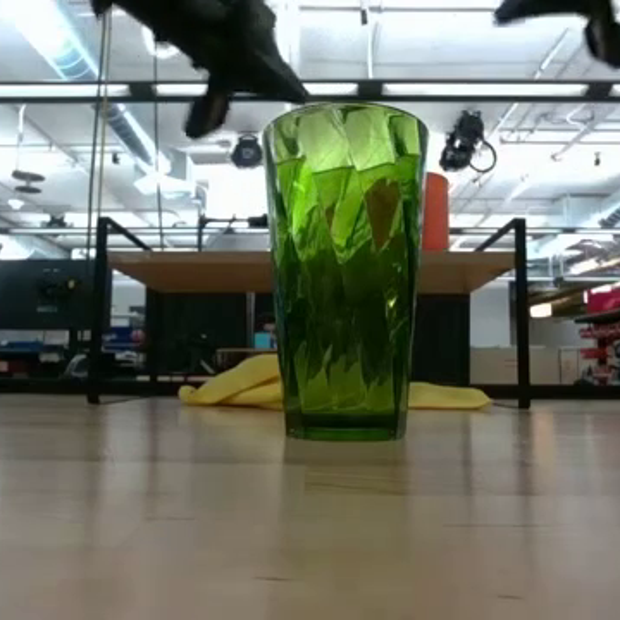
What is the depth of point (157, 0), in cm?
49.2
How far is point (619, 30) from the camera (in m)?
0.48
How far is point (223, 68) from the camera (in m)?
0.51
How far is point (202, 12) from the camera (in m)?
0.49
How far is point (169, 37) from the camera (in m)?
0.51
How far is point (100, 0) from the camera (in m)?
0.51
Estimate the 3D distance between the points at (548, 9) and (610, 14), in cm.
5.9
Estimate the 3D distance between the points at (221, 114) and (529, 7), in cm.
30.3
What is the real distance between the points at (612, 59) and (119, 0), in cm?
44.5
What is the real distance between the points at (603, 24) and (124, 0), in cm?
43.1
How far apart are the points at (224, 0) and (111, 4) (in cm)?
10.7
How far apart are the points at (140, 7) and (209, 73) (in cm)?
8.2
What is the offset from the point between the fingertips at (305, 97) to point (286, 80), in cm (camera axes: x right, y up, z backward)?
-1.7, 1.0, 1.4
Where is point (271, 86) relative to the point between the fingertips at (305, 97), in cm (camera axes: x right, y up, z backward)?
-3.1, 0.6, 0.8
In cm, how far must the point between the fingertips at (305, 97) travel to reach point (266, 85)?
3.7
